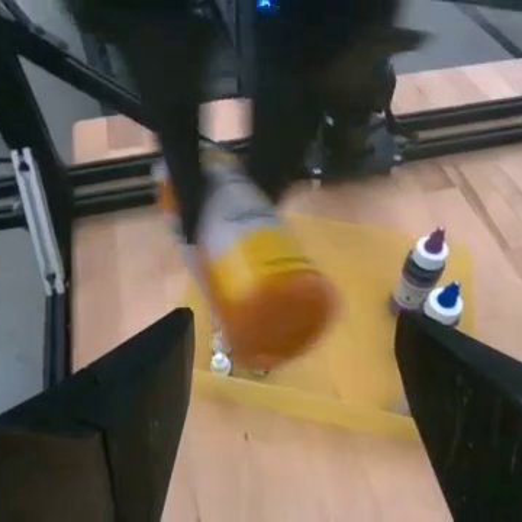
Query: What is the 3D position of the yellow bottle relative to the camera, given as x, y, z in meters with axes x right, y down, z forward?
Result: (0.003, 0.009, 0.124)
